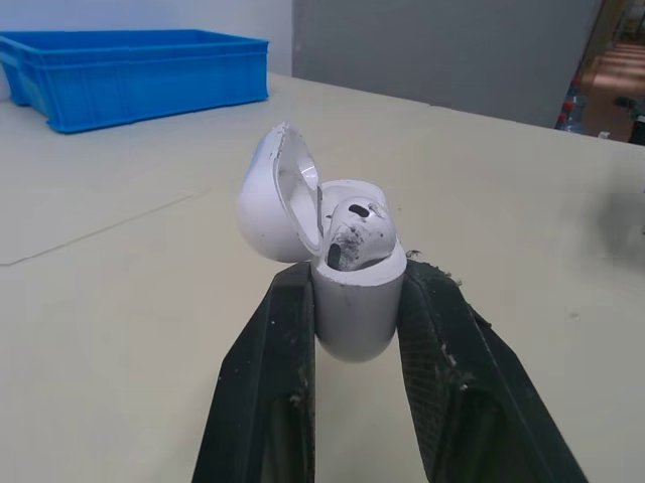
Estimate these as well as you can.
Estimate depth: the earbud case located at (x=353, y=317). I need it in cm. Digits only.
7.8

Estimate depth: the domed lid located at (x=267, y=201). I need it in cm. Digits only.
7.3

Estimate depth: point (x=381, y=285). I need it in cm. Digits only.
7.4

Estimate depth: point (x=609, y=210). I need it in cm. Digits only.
31.5

